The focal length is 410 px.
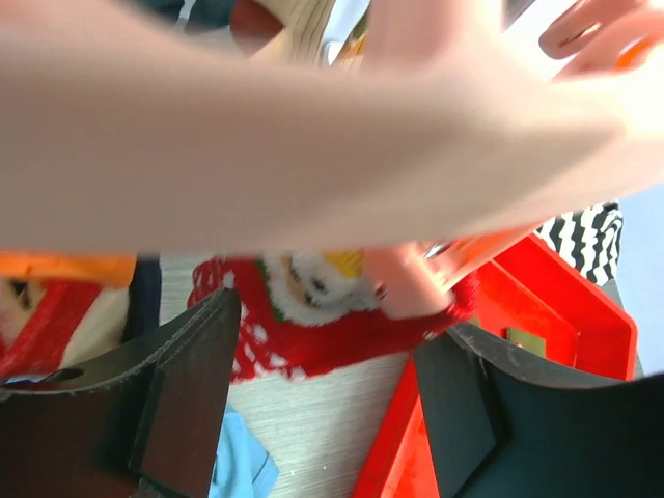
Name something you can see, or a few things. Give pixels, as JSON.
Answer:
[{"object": "red-white patterned sock", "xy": [311, 316]}]

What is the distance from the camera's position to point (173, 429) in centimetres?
8.7

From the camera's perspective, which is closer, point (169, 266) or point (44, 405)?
point (44, 405)

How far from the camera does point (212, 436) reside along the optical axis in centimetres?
11.6

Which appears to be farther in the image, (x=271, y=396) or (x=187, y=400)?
(x=271, y=396)

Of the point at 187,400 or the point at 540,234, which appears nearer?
the point at 187,400

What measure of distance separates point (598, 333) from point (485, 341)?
63.0 cm

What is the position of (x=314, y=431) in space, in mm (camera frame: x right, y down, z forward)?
(-19, 184, 414)

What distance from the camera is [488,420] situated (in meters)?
0.077

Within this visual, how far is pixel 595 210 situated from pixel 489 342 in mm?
686

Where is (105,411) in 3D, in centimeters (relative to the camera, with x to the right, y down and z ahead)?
(-3.4, 2.4, 6.0)

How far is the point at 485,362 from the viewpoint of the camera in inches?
3.25

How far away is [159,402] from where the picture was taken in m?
0.080

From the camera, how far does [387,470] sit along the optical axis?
1.194 feet

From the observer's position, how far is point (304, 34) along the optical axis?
0.327 m

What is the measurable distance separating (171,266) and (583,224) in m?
0.610

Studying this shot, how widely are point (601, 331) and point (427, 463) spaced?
347 millimetres

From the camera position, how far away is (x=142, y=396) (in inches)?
2.86
